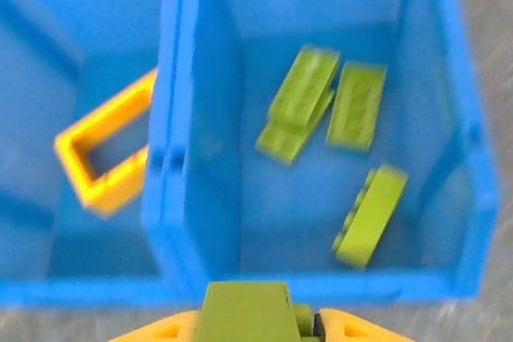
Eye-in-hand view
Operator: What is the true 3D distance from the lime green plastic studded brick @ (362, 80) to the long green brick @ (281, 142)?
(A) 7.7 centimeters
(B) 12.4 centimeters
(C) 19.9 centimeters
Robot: (A) 7.7 centimeters
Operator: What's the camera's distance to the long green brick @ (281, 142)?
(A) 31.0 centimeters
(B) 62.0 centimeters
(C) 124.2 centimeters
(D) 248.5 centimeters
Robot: (A) 31.0 centimeters
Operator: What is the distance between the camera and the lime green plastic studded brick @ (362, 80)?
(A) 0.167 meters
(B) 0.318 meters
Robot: (B) 0.318 meters
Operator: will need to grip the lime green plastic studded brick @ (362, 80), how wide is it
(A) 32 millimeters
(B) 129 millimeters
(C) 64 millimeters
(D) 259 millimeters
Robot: (A) 32 millimeters
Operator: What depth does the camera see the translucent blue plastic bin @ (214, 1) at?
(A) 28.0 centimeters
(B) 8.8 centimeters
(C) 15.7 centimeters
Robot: (A) 28.0 centimeters
